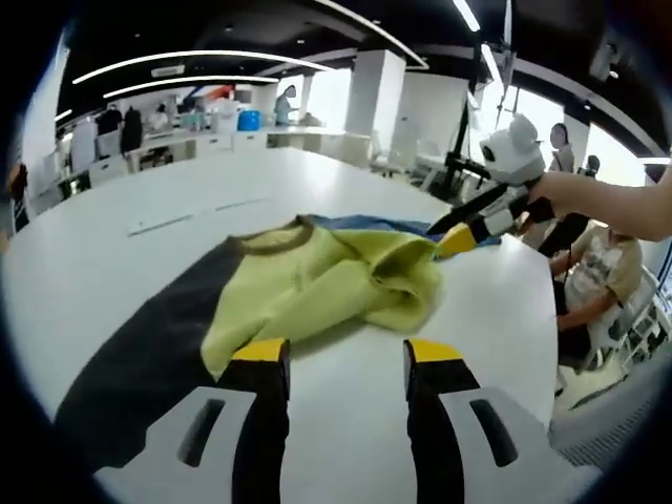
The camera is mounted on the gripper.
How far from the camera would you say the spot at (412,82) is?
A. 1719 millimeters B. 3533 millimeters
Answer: B
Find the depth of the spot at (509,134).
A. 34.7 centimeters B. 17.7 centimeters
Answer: B
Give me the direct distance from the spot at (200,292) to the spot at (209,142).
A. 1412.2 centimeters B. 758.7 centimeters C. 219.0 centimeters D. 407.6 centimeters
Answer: C
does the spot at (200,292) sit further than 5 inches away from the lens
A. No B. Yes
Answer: B
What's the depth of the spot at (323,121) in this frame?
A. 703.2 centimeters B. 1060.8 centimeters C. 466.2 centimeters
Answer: C
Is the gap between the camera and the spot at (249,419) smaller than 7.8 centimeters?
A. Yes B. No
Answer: A
